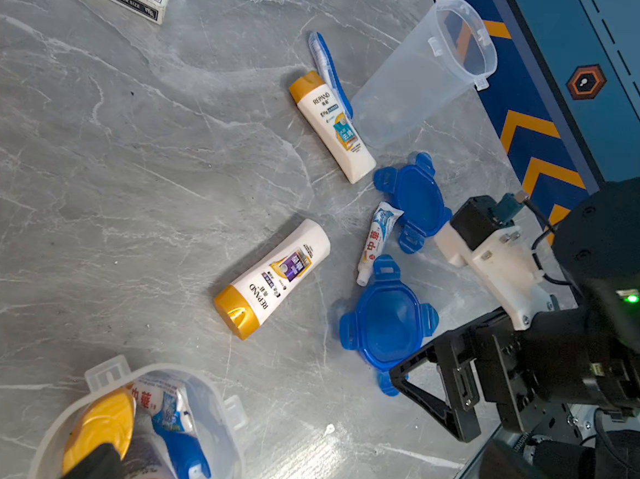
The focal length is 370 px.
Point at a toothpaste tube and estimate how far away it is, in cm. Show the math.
Location: (379, 241)
Endpoints: (356, 277), (392, 206)
Size in the image = √((392 − 356)² + (277 − 206)²) = 80 px
True size ≈ 8.9 cm
Distance = focal length × true size / size in the image = 370 × 8.9 / 80 = 41.2 cm
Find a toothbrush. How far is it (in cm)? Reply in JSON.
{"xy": [327, 68], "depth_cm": 42.4}
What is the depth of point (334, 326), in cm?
36.3
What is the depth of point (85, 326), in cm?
26.6
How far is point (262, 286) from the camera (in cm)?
31.1
